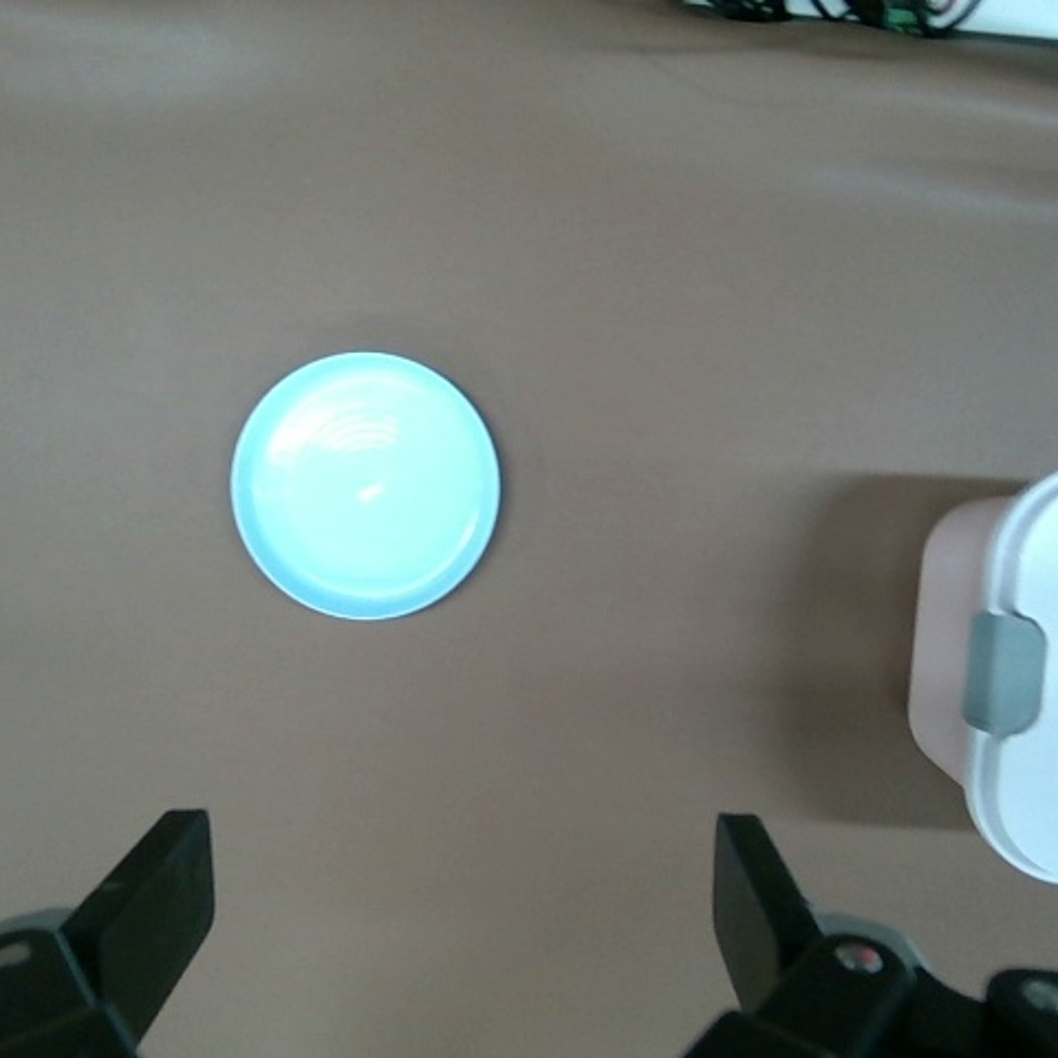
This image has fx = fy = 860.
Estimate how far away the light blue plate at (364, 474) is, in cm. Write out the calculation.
Real size: about 18.5 cm
Edge pixels: (232, 486), (499, 486)
Size in the image = 499 - 232 = 267 px
Depth = focal length * real size / size in the image = 860 * 18.5 / 267 = 59.6 cm
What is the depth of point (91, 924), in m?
0.12
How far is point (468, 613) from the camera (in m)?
0.62
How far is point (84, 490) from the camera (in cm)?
61.1
